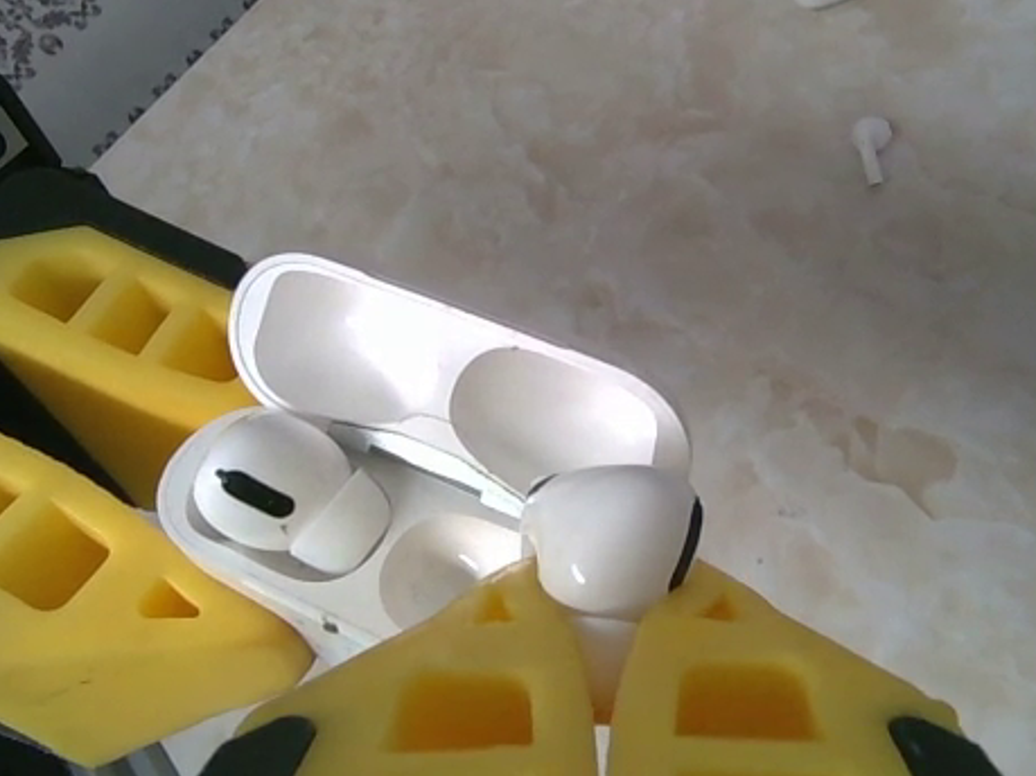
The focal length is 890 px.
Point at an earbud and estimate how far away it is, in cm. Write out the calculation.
Position in the image: (612, 533)
Edges: (524, 542), (698, 542)
Size in pixels = 698 − 524 = 174 px
Real size ≈ 1.7 cm
Depth = focal length × real size / size in pixels = 890 × 1.7 / 174 = 8.7 cm
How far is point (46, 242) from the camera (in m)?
0.126
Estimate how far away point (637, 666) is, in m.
0.070
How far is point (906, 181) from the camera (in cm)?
37.8
